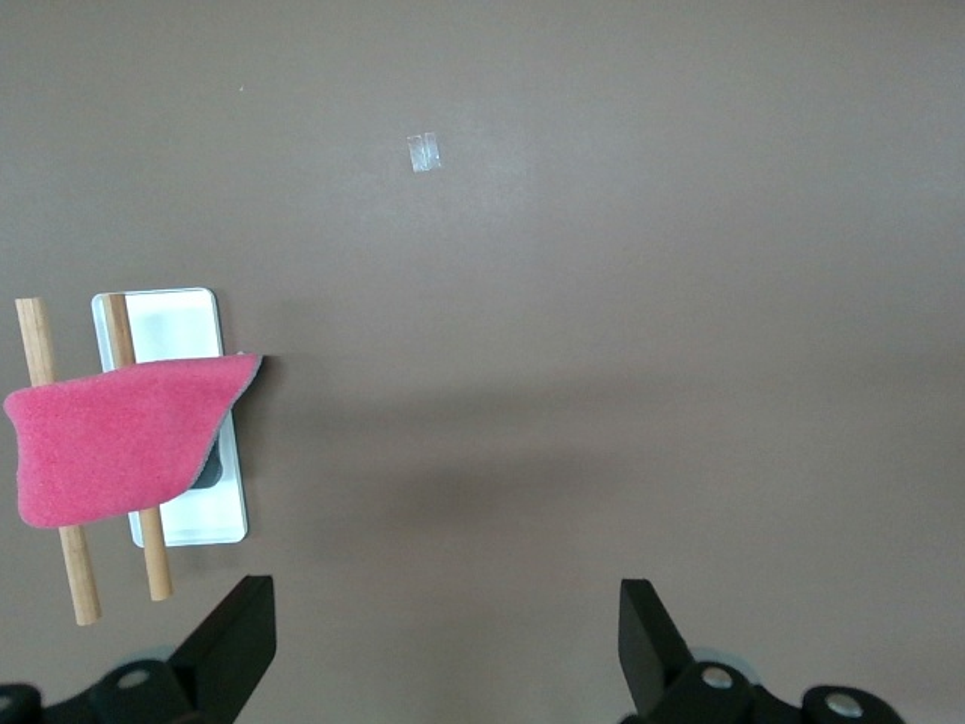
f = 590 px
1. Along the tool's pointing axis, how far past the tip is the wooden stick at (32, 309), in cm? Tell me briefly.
The approach depth from the fingertips to the wooden stick at (32, 309) is about 23.2 centimetres.
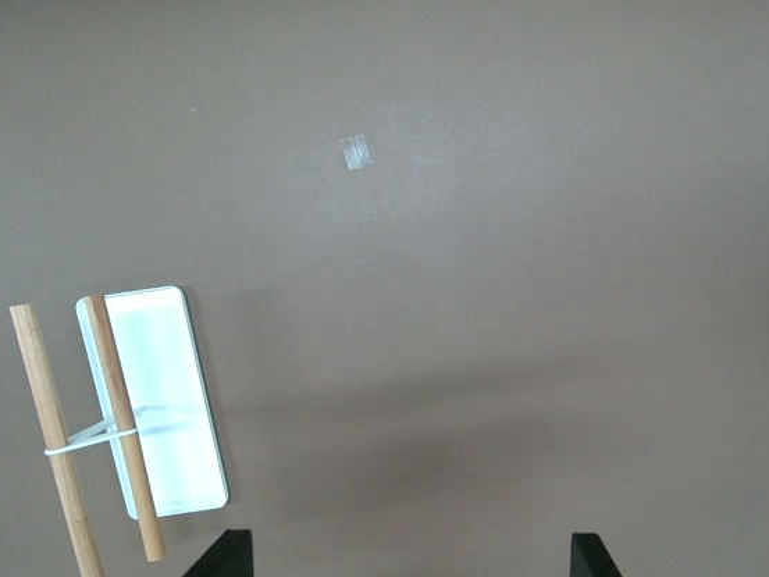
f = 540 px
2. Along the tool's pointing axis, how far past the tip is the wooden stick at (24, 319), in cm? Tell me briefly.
The approach depth from the fingertips to the wooden stick at (24, 319) is about 25.4 centimetres.
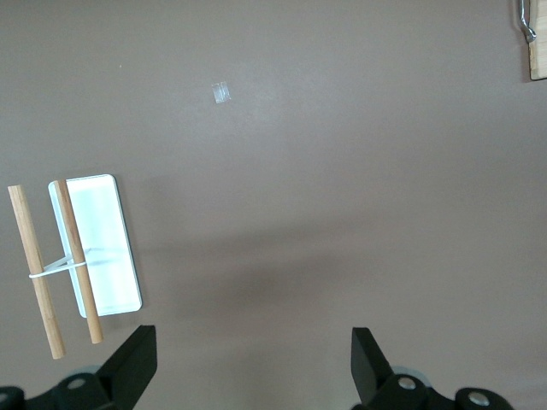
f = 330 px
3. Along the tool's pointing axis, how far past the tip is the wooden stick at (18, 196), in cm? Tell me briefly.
The approach depth from the fingertips to the wooden stick at (18, 196) is about 25.4 centimetres.
